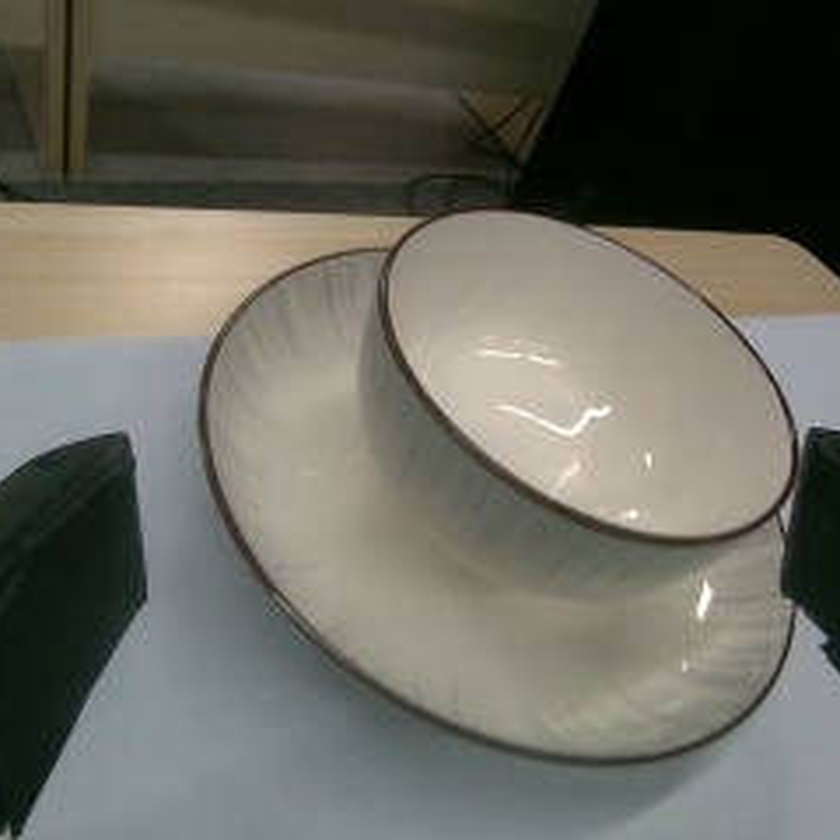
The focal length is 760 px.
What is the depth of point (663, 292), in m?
0.226
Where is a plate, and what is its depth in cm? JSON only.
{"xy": [572, 680], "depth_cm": 20.7}
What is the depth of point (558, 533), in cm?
15.5
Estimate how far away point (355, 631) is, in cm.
19.6
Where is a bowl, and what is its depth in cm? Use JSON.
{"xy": [575, 411], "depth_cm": 22.8}
